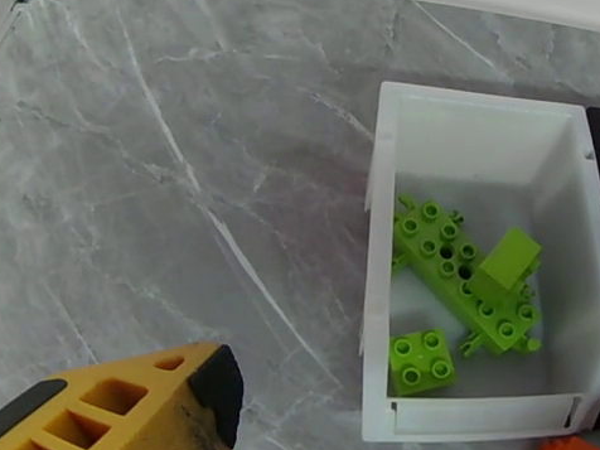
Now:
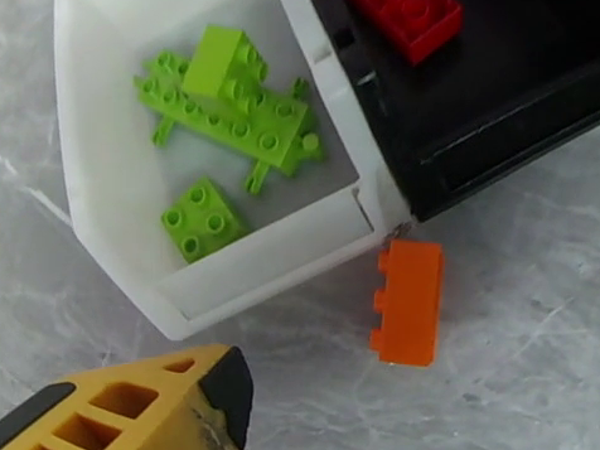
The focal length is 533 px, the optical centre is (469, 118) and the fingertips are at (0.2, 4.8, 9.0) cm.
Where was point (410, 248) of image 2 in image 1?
[583, 446]
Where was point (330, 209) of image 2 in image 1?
[549, 403]
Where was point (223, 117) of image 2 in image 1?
[476, 293]
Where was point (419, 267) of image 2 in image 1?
out of view
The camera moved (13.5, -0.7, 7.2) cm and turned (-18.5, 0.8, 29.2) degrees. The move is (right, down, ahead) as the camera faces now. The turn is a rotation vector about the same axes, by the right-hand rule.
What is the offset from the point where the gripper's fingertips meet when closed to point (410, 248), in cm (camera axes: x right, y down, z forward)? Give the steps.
Match in image 1: (583, 446)
Lens distortion: too large to triangulate
Estimated depth ≈ 19.9 cm
Right of the camera ≈ -2.3 cm
Down from the camera ≈ 5.0 cm
Offset = (right, down, depth) - fingertips = (-2.3, 5.0, 19.9) - (0.2, 4.8, 9.0) = (-2.5, 0.2, 10.9) cm
Between the fingers? no
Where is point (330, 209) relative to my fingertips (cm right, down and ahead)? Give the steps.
Match in image 1: (549, 403)
Lens distortion: too large to triangulate
Estimated depth ≈ 19.3 cm
Right of the camera ≈ -5.2 cm
Down from the camera ≈ 3.4 cm
Offset = (right, down, depth) - fingertips = (-5.2, 3.4, 19.3) - (0.2, 4.8, 9.0) = (-5.4, -1.4, 10.3) cm
Between the fingers? no
